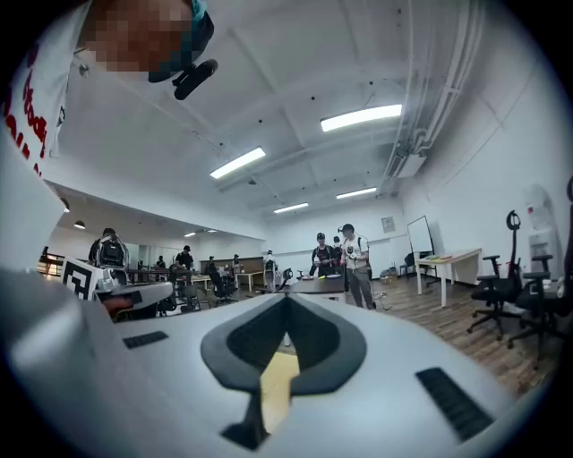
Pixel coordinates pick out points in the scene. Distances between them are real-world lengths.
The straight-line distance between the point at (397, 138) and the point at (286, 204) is 3524 mm.
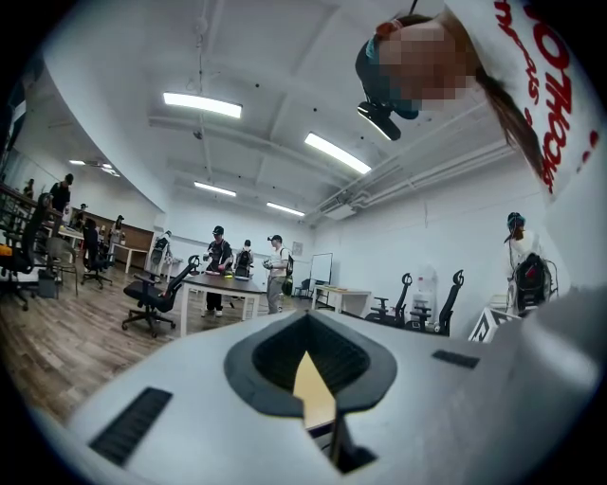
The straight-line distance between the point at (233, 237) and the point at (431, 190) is 5466 mm.
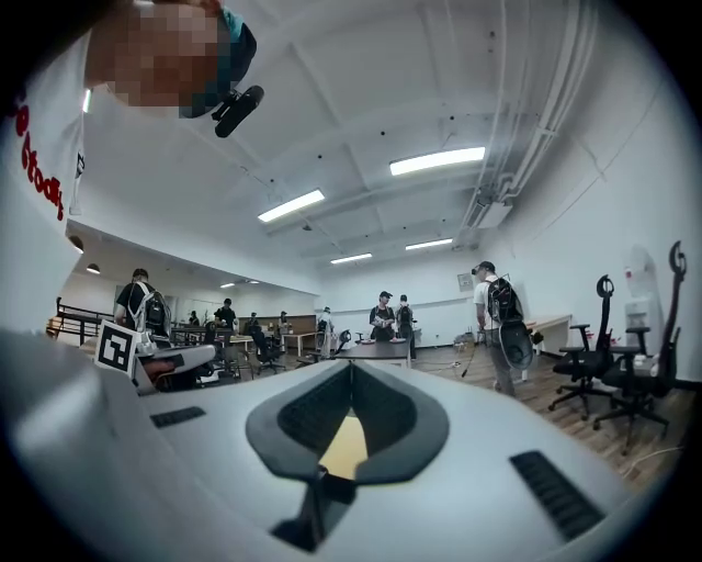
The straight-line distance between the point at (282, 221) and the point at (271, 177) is 1235 mm.
